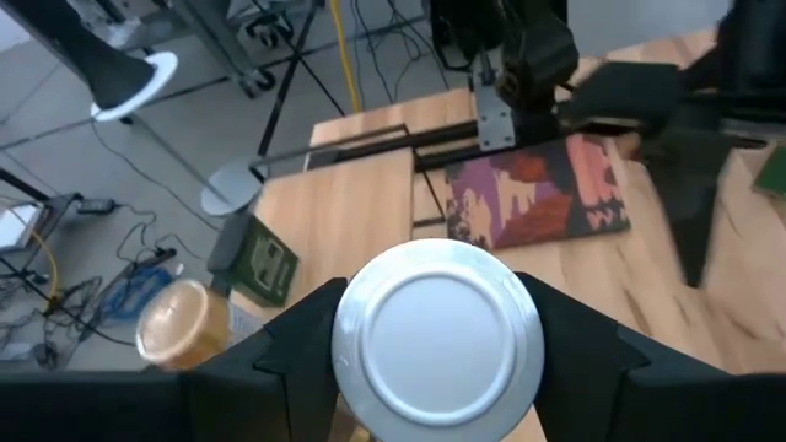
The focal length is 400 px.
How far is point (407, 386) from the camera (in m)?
0.080
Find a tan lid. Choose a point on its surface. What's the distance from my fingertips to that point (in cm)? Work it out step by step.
Where the fingertips would meet: at (433, 294), depth ≈ 11.0 cm
Tan lid: at (173, 318), depth ≈ 27.2 cm
Ahead = object depth − fingertip depth = 27.2 − 11.0 = 16.2 cm
Right of the fingertips ≈ -16.3 cm
Down from the fingertips ≈ 4.5 cm
Distance = √(ahead² + right² + down²) = √(16.2² + (-16.3)² + 4.5²) = 23.4 cm
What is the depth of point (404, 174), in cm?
43.1
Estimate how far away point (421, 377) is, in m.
0.080
